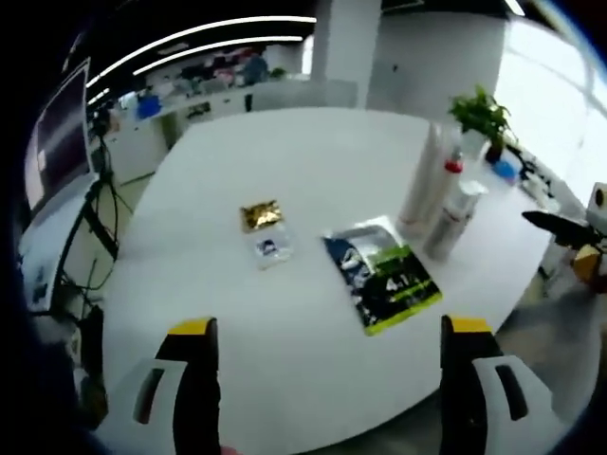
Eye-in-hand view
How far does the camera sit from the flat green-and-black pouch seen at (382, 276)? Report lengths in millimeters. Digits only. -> 241
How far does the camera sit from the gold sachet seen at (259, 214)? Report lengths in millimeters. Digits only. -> 308
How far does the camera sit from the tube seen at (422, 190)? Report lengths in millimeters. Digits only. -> 236
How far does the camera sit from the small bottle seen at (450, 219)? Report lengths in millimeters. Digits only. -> 217
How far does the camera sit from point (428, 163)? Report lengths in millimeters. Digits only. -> 208
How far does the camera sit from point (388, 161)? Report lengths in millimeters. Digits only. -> 489
